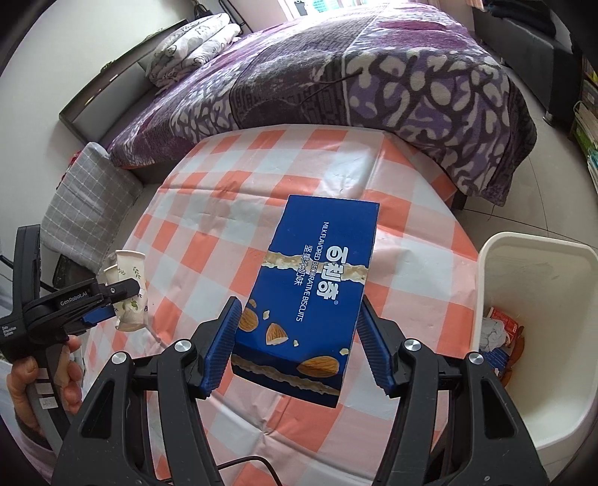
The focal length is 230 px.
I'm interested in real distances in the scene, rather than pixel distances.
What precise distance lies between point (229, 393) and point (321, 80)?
1.512ft

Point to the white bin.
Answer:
[538, 262]

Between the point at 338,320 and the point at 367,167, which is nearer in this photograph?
the point at 338,320

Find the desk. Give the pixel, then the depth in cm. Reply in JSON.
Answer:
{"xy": [411, 239], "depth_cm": 21.4}

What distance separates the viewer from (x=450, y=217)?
22.4 centimetres

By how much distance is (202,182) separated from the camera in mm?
375

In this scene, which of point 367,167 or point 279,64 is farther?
point 279,64

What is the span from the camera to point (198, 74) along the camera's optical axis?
0.944 metres

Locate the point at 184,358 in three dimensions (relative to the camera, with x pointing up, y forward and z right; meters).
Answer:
(-0.040, 0.067, -0.040)

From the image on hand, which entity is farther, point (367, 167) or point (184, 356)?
point (367, 167)

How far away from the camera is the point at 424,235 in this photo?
0.715 feet

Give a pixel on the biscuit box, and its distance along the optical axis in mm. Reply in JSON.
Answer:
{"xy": [310, 295], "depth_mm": 103}

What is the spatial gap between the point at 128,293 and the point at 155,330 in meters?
0.124

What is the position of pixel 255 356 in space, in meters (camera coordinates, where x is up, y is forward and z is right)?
(-0.052, 0.097, -0.020)

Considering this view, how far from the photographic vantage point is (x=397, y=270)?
199 millimetres

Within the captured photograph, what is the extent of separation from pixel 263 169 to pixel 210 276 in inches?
6.70

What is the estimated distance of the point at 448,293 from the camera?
0.560ft

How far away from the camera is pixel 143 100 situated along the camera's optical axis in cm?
125.3

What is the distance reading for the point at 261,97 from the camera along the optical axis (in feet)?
1.259

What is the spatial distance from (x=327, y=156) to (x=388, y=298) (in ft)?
0.677
